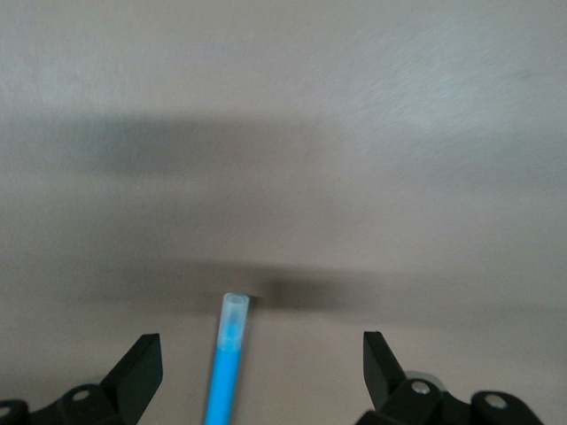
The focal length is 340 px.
How far away from the fingertips is the blue marker at (235,303) (m)? Just the number. Answer: 0.049
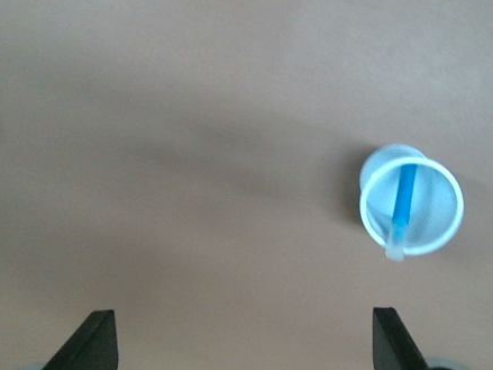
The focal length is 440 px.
How far away from the fingertips is the light blue cup at (436,205) (m)? Just the number. Answer: 0.329
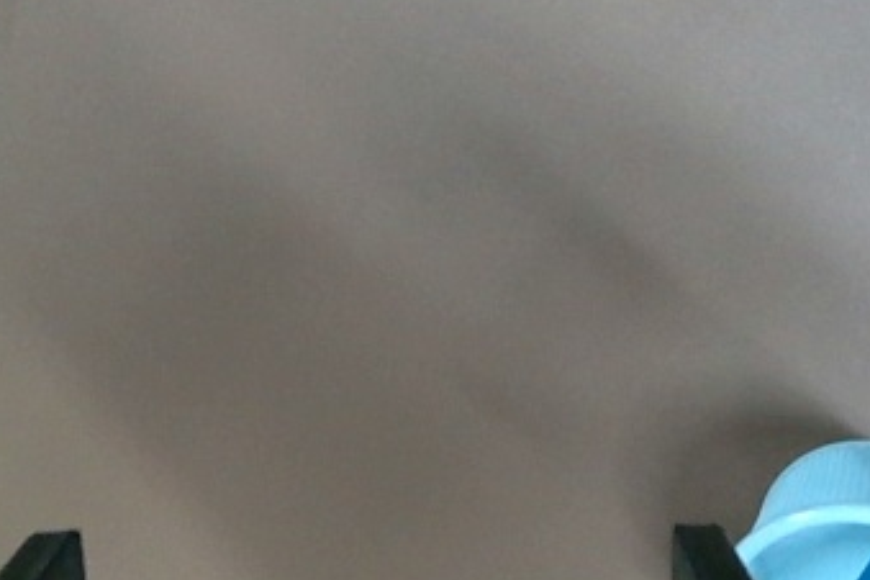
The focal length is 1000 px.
How far away from the fingertips is the light blue cup at (868,550) (m)? Just the number. Answer: 0.252
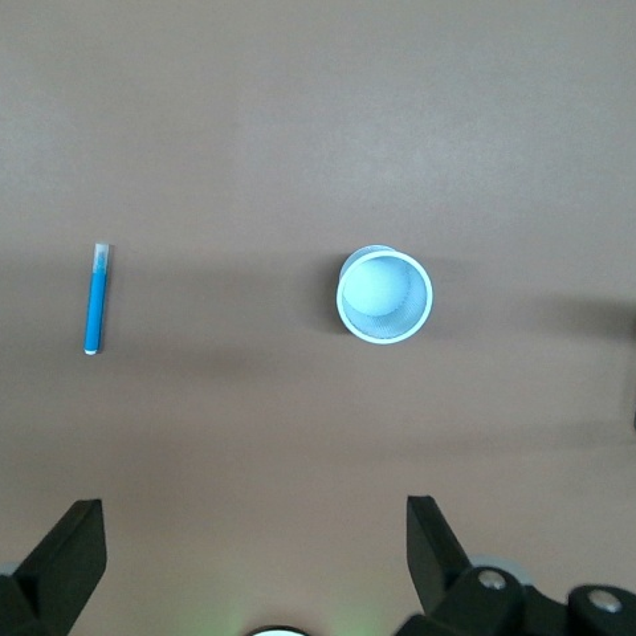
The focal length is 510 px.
How far away from the fingertips is the light blue cup at (383,288) (m)? Just the number. Answer: 0.430
